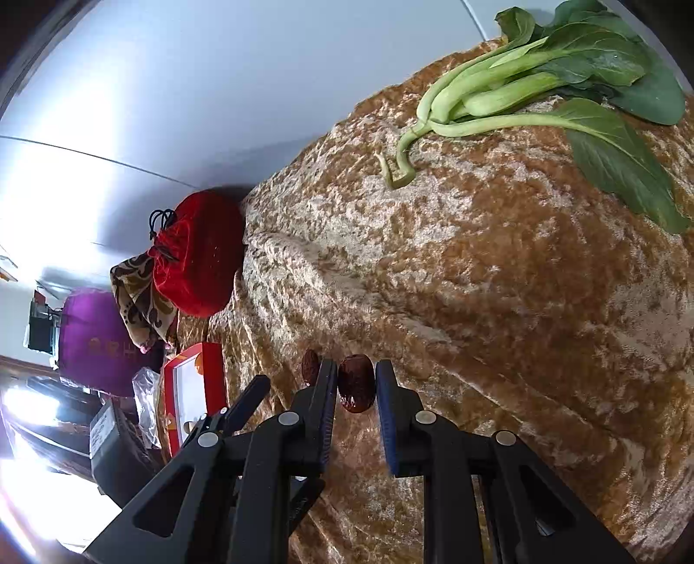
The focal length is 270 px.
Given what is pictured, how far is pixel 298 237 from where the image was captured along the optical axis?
0.235 meters

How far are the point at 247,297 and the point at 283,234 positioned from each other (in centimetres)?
8.4

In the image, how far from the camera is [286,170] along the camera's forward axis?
27.8 cm

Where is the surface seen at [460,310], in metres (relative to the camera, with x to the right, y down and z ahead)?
(0.057, 0.007, 0.134)

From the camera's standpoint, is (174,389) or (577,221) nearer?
(577,221)

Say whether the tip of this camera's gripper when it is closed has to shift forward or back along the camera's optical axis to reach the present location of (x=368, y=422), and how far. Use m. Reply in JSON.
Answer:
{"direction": "forward", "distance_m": 0.042}

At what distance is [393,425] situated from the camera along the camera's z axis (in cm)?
7.9

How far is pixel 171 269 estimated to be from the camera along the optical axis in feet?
0.886

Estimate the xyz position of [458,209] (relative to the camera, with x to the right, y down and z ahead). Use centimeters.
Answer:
(6.2, -5.2, 14.3)

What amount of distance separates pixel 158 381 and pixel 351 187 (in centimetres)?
59.3

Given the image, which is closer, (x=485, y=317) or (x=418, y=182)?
(x=485, y=317)

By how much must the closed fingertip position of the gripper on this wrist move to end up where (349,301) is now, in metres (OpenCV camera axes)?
(-0.004, -0.034, 0.039)

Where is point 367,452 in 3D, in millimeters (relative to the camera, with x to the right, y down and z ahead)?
(9, 111, 168)

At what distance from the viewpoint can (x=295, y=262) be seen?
20.7cm

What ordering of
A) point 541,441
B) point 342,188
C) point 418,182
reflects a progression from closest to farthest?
1. point 541,441
2. point 418,182
3. point 342,188

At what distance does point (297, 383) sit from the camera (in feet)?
0.720

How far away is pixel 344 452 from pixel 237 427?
3.44 inches

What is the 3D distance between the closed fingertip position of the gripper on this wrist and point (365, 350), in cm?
4.8

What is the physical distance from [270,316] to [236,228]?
0.138m

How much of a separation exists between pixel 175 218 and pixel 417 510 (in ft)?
1.344

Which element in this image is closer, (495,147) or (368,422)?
(495,147)

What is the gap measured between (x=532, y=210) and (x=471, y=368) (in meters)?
0.088

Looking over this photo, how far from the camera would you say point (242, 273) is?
1.010 feet

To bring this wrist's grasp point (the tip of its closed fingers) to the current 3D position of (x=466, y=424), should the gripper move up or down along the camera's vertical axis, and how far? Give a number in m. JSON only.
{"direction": "down", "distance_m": 0.034}

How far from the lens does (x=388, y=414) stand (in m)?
0.085

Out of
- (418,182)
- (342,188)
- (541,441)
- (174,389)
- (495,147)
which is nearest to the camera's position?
(541,441)

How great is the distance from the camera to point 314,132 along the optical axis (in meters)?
0.245
